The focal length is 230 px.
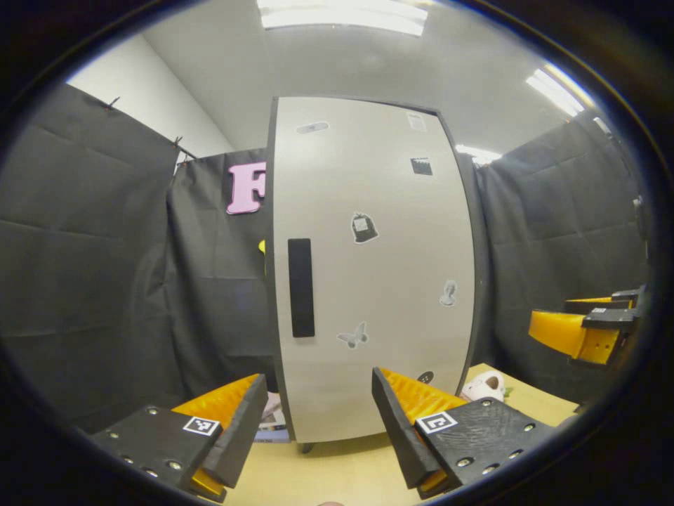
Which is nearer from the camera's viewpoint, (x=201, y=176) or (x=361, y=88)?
(x=201, y=176)

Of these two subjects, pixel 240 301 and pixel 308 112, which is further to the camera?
pixel 240 301

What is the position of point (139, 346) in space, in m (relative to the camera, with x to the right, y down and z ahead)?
(-0.839, 0.463, 0.606)

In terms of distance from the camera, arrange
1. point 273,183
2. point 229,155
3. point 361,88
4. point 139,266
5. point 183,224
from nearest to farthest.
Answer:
1. point 273,183
2. point 139,266
3. point 183,224
4. point 229,155
5. point 361,88

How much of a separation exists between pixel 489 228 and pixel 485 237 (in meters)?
0.08

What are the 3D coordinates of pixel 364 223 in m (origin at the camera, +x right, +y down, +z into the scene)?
(0.046, -0.056, 0.367)

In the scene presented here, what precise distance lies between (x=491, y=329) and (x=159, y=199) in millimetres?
2030

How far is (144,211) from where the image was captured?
77.7 cm

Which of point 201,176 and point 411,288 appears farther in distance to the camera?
point 201,176

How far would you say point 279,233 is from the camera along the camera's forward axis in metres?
0.35

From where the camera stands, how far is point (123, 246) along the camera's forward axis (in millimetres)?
644

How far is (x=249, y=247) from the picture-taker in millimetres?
1006

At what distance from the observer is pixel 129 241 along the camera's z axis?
67.8 centimetres

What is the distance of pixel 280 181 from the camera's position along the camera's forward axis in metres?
0.35

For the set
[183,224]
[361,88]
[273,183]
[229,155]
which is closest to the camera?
[273,183]

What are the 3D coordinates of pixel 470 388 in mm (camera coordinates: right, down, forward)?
(462, 497, 513)

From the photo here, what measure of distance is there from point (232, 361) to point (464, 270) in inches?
39.94

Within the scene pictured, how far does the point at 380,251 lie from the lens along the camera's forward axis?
0.37 metres

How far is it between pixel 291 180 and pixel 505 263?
4.128 feet

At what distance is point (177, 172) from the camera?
40.67 inches

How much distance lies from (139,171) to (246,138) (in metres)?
2.35

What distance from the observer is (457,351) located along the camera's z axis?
380 mm

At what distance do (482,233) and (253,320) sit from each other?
4.424ft
